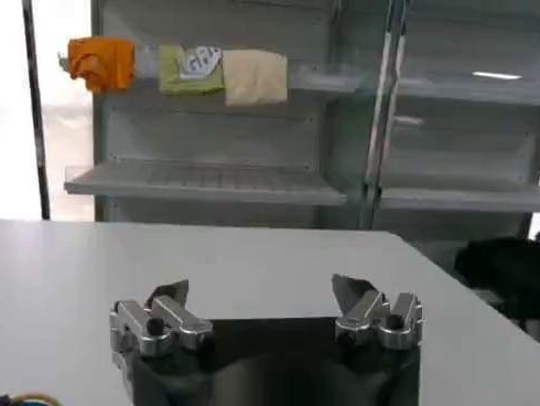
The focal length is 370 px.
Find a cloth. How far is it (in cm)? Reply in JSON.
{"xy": [101, 55], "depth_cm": 103.5}
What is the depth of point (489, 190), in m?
1.44
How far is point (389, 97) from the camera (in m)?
1.03
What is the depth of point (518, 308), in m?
1.19
